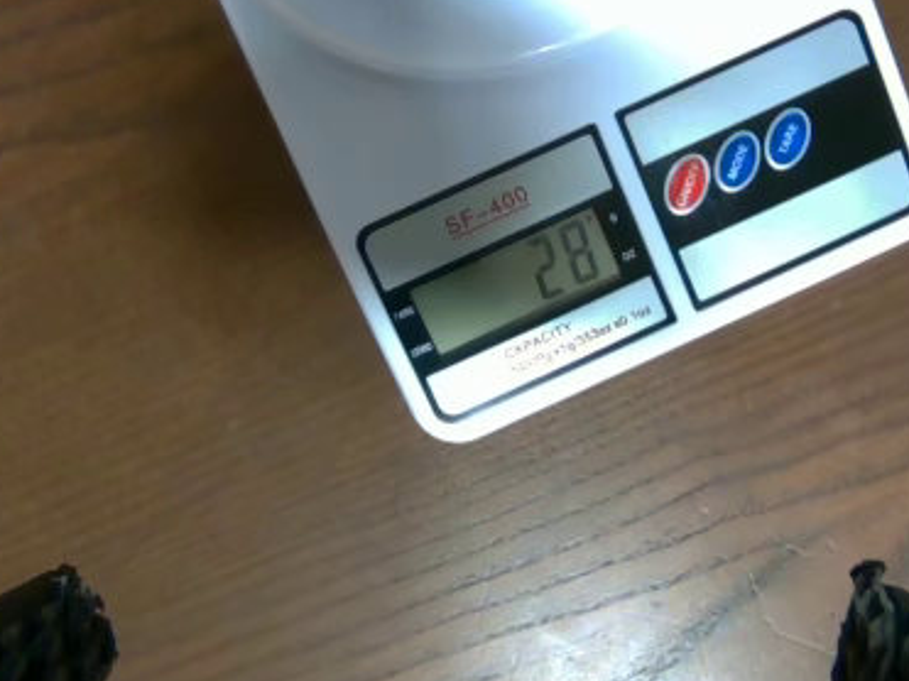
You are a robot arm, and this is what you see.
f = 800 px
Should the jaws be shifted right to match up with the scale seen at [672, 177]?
yes
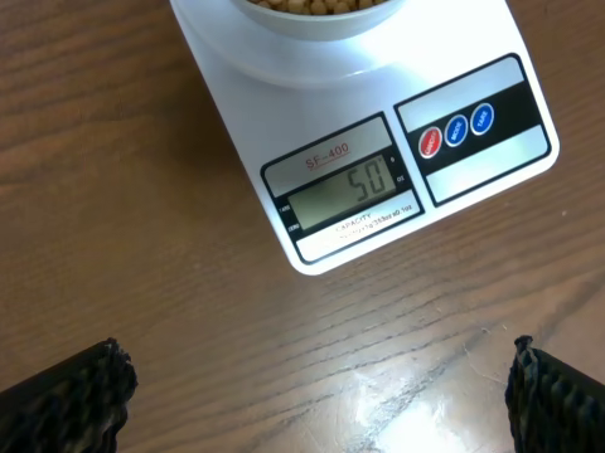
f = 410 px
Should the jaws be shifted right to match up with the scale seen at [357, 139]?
yes
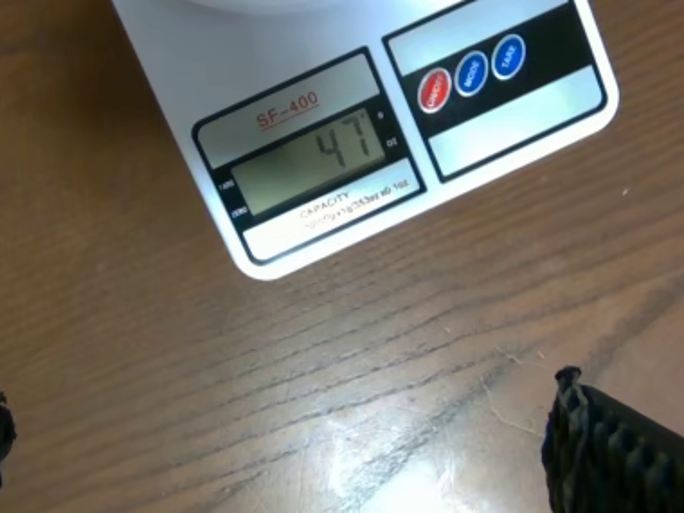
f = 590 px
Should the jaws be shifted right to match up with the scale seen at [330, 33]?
yes
